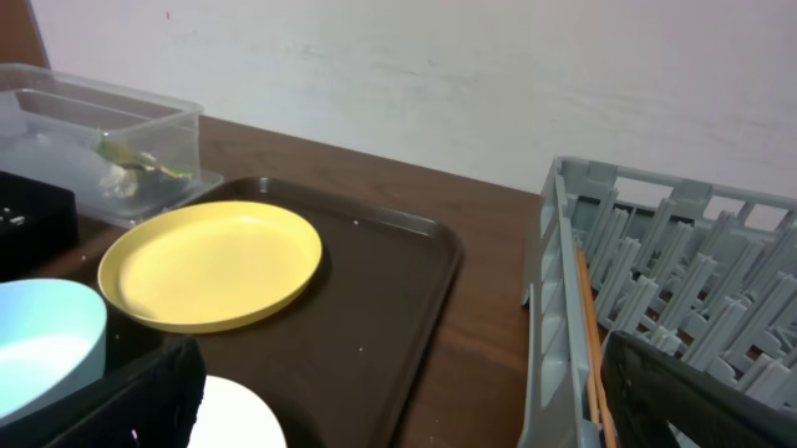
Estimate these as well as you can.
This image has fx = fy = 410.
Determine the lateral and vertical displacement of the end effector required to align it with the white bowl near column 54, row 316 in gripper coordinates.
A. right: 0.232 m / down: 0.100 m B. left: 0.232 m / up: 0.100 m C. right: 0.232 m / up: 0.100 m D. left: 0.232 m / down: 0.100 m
D
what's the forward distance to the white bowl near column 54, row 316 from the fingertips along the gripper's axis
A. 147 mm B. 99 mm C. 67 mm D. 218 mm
A
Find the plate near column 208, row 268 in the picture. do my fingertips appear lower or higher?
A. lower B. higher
A
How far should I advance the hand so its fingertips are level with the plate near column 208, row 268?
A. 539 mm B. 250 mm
B
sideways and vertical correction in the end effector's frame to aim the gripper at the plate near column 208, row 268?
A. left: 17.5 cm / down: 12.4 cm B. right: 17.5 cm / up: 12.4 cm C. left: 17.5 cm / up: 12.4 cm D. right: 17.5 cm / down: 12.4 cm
A
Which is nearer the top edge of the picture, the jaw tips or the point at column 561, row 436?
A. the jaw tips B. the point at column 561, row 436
A
